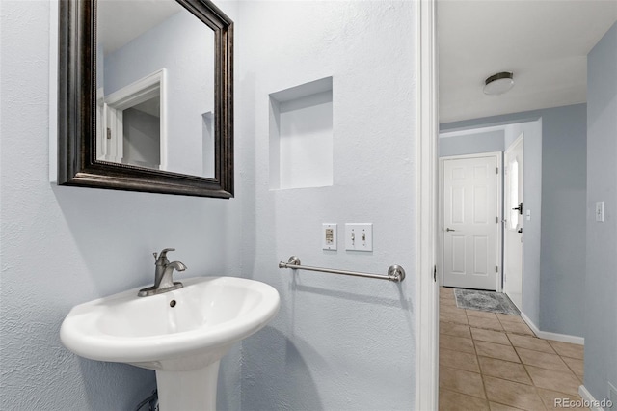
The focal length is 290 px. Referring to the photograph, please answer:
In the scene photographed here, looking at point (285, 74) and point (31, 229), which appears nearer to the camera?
point (31, 229)

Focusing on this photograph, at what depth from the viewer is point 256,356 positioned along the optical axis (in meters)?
1.32

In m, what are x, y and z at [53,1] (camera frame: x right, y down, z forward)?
(-0.67, -0.54, 0.76)

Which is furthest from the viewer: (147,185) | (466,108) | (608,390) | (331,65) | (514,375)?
(466,108)

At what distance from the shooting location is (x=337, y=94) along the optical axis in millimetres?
1136

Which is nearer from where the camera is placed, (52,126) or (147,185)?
(52,126)

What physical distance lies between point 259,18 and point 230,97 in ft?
1.44

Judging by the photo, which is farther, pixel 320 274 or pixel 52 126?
pixel 320 274

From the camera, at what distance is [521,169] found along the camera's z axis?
332 cm

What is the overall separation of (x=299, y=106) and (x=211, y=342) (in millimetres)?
1054

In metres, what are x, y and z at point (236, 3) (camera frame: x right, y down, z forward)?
(-0.35, -0.97, 1.39)

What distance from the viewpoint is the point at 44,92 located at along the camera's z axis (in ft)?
2.44

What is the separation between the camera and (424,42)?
99 centimetres

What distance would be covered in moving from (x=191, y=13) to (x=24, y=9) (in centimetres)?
52

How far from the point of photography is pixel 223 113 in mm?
1196

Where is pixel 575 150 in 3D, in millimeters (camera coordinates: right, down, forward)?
(2454, -502, 2654)

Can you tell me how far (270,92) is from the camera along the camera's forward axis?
1.30m

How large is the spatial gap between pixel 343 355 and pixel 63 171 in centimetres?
108

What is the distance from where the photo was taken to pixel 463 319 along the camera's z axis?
10.1 feet

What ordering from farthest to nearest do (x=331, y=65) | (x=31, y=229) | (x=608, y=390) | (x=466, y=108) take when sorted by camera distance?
(x=466, y=108), (x=608, y=390), (x=331, y=65), (x=31, y=229)

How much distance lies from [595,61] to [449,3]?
1.15 m

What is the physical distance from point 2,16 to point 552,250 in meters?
3.75

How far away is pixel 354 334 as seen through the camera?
1.09m
